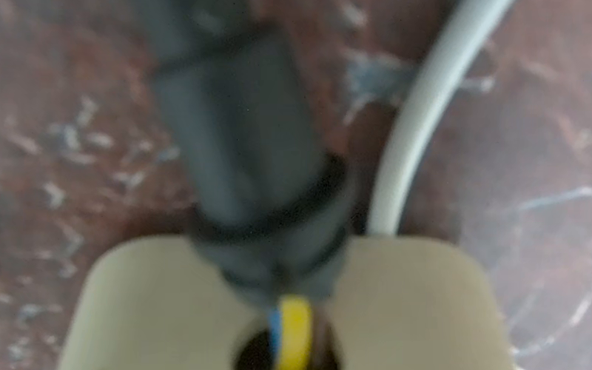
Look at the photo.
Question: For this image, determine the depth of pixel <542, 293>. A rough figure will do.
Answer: 67 millimeters

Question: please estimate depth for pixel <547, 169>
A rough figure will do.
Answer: 55 millimeters

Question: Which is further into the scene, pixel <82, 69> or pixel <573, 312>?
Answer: pixel <573, 312>

